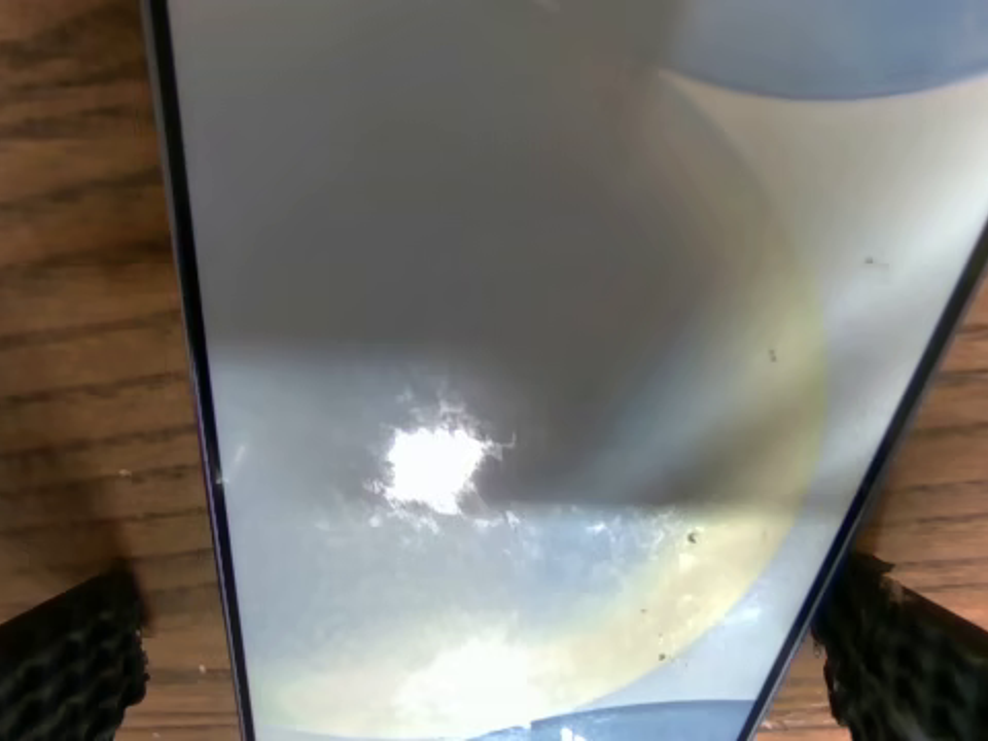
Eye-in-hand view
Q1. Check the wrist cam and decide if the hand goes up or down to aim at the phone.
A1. up

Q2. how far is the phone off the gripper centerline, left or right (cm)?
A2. right by 1.3 cm

